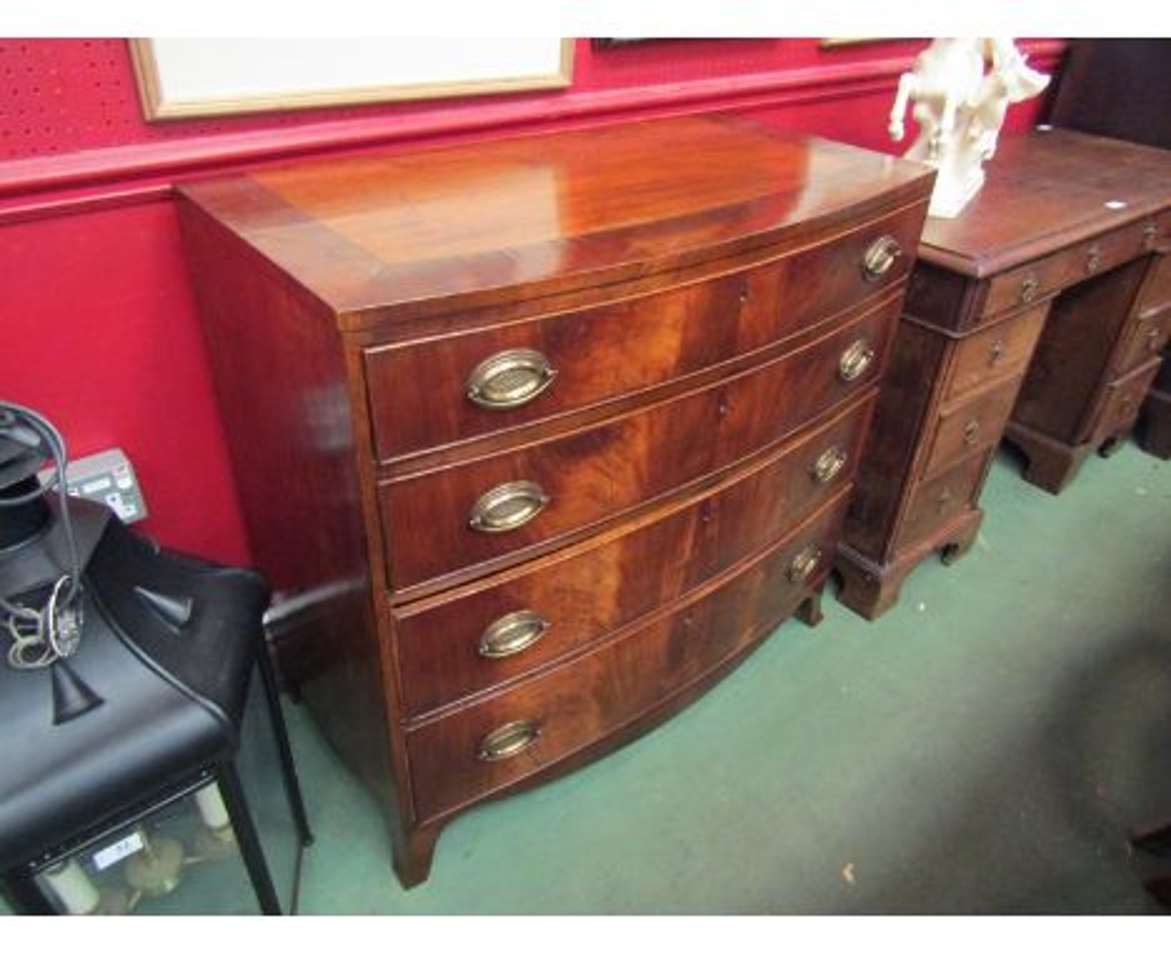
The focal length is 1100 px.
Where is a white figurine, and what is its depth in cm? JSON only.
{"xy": [962, 111], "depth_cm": 220.1}
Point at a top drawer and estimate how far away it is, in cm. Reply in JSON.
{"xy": [616, 341], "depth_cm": 147.3}
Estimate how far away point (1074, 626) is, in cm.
261.5
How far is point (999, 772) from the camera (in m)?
2.223
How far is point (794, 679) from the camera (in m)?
2.424
